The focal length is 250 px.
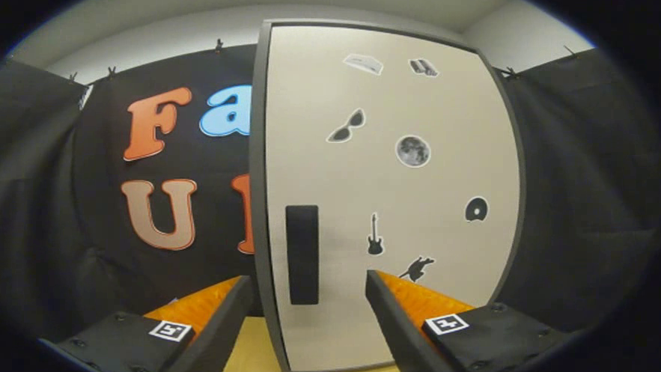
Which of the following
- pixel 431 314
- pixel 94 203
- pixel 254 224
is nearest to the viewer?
pixel 431 314

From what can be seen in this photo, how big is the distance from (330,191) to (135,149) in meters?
0.82

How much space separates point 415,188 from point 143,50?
204.6 cm

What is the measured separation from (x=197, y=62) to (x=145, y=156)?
20.35 inches

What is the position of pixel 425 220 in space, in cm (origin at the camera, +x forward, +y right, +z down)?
(27.0, 11.2, 4.5)

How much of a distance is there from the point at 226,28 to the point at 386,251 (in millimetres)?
1831

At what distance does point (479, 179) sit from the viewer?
11.07 inches

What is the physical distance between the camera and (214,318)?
82 mm

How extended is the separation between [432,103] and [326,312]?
0.32 metres

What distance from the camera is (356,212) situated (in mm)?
257

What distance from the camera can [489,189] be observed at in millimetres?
284

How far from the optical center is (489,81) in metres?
0.29

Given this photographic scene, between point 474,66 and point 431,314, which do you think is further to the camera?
point 474,66

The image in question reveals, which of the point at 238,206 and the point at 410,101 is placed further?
the point at 238,206

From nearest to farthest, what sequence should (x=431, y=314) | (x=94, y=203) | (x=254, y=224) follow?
(x=431, y=314) → (x=254, y=224) → (x=94, y=203)

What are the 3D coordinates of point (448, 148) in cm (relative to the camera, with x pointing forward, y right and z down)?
(27.4, 14.5, -5.3)

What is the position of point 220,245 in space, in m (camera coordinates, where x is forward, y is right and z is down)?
(0.668, -0.330, 0.205)

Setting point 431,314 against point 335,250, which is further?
point 335,250

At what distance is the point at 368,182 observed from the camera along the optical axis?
0.26 meters

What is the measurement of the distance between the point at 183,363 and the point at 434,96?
34.9 centimetres

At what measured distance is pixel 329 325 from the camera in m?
0.27

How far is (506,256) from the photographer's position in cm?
29.5

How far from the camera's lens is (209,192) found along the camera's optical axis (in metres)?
0.68
